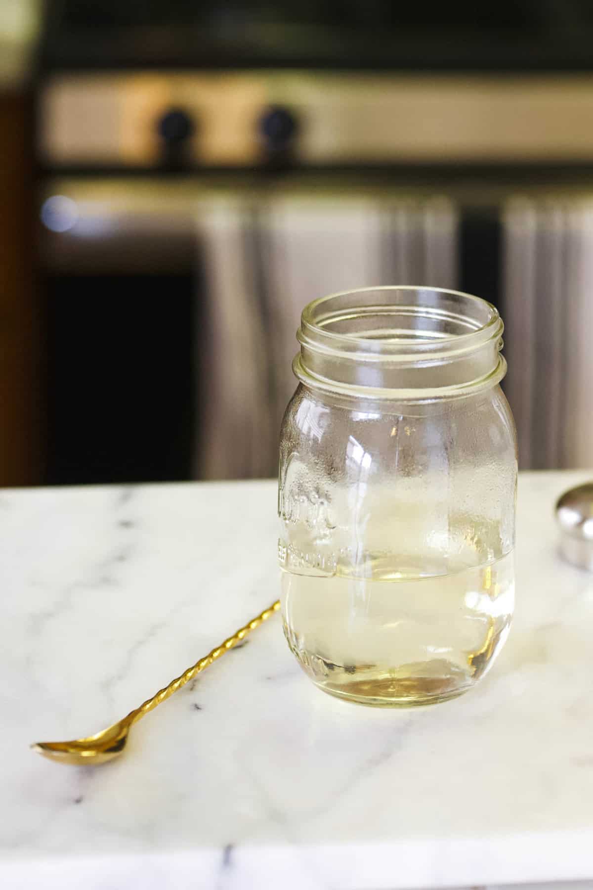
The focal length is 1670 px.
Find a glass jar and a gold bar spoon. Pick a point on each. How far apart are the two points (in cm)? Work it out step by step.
Glass jar: pixel (396, 494), depth ≈ 57.5 cm
Gold bar spoon: pixel (122, 728), depth ≈ 55.9 cm
Gap in the image plane ≈ 12.1 cm
Depth gap = 57.5 − 55.9 = 1.6 cm
Total distance = √(gap in the image plane² + depth gap²) = √(12.1² + 1.6²) = 12.2 cm
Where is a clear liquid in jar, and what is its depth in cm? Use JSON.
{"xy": [398, 629], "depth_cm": 57.2}
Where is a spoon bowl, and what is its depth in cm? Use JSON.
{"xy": [87, 747], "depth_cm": 54.9}
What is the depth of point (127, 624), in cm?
63.6
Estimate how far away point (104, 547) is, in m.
0.703
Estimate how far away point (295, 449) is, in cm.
58.3
